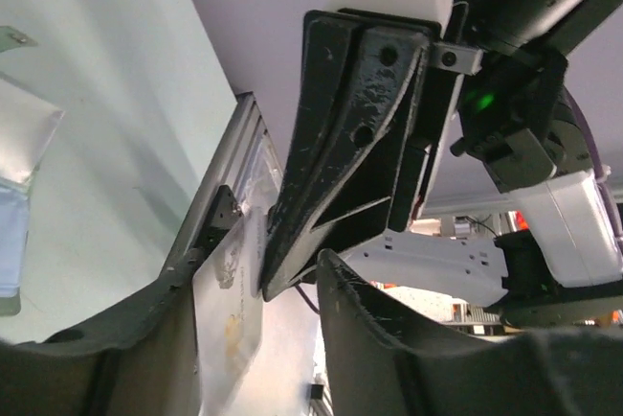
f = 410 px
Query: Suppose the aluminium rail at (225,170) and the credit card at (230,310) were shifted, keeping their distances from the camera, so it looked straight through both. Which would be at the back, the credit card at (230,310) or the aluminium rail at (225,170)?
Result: the aluminium rail
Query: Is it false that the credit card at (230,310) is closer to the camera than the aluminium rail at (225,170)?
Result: no
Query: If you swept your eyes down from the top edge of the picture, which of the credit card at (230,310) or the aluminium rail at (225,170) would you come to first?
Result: the aluminium rail
